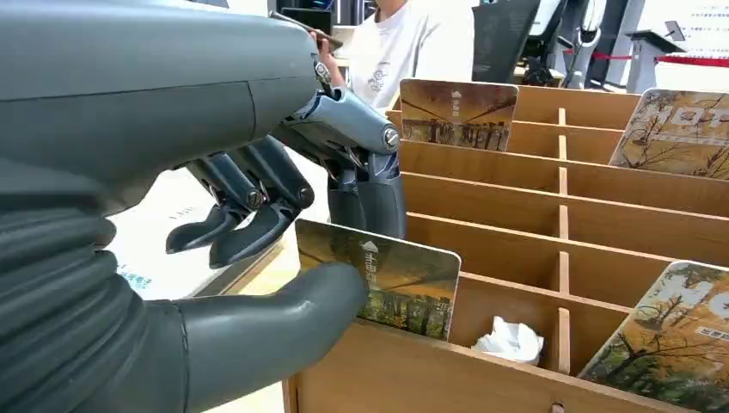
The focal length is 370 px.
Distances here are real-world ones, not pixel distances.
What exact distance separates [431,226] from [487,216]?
1.18 inches

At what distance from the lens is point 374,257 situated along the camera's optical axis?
11.6cm

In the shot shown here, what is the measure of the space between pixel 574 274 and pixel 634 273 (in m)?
0.019

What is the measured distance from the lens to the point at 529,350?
0.120 m

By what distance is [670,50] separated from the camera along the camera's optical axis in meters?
1.807

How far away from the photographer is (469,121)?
6.68 inches

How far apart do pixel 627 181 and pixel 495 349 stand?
99 millimetres

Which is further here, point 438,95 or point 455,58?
point 455,58

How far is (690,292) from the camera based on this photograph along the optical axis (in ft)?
0.299

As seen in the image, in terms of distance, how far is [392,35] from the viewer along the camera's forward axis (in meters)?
0.785

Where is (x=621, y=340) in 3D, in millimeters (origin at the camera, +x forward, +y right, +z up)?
(108, 75, -38)

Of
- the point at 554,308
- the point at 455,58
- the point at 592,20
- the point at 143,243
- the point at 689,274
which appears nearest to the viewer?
the point at 689,274

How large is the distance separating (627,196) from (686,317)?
3.15 inches

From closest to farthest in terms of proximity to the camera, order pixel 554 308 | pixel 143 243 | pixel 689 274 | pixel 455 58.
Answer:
1. pixel 689 274
2. pixel 554 308
3. pixel 143 243
4. pixel 455 58

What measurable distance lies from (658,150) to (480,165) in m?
0.071

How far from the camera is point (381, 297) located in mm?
123

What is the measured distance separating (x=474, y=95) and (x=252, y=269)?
0.612 feet

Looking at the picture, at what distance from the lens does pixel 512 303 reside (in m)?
0.130

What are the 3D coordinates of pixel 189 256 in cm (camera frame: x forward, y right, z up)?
(22.8, -10.7, -2.9)

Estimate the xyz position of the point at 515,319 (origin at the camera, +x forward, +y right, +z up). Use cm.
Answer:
(13.2, 5.4, -3.9)

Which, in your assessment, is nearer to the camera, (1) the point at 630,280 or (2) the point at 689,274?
(2) the point at 689,274

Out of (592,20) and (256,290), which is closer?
(256,290)

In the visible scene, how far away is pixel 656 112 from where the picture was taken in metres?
0.144
